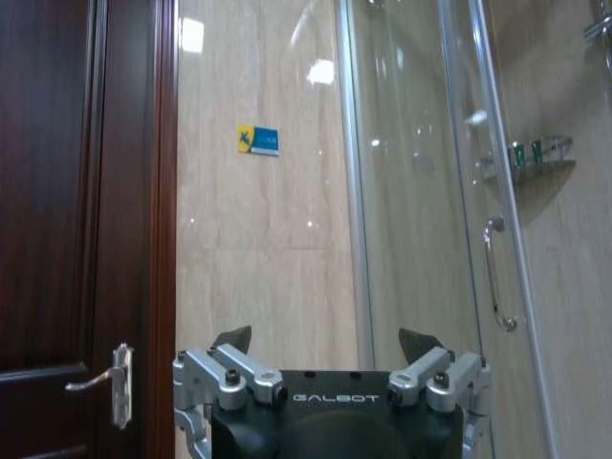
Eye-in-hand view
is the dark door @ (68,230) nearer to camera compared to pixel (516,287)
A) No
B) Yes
A) No
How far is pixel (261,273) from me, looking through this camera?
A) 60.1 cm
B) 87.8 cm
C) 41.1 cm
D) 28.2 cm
B) 87.8 cm
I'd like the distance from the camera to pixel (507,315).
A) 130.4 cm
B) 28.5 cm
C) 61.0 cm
C) 61.0 cm
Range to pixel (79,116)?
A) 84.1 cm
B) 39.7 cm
A) 84.1 cm
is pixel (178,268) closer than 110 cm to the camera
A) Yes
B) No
A) Yes
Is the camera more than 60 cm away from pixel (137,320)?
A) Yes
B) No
A) Yes
